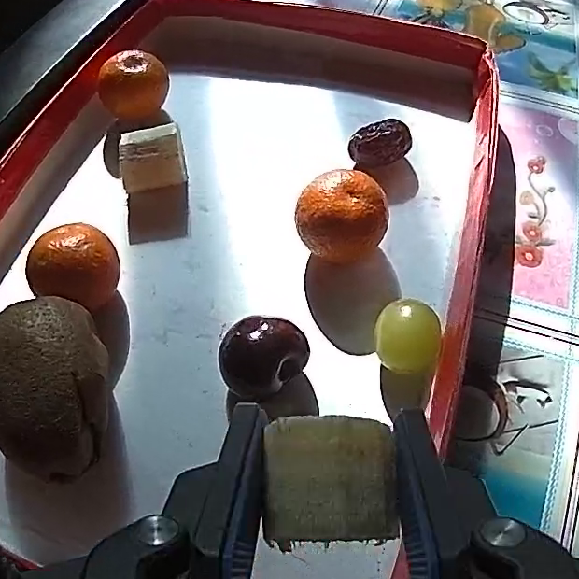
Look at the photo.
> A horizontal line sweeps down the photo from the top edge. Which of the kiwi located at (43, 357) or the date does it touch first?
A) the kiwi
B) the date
B) the date
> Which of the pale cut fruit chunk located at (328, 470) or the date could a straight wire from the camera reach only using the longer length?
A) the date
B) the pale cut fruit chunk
A) the date
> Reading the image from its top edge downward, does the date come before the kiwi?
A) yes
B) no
A) yes
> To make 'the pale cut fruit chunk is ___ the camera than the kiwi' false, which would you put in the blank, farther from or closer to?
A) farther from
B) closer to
A) farther from
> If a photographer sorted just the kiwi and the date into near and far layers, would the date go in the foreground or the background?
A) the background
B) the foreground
A) the background
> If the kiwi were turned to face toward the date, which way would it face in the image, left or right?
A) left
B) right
B) right
